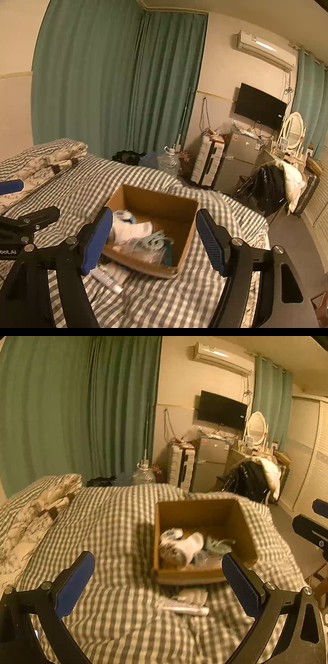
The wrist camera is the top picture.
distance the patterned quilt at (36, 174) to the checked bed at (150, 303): 57 cm
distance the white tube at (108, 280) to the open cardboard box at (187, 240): 21 cm
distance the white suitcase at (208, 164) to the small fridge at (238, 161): 38 cm
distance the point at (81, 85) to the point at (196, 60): 151 cm
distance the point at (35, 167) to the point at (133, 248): 52 cm
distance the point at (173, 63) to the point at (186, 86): 38 cm
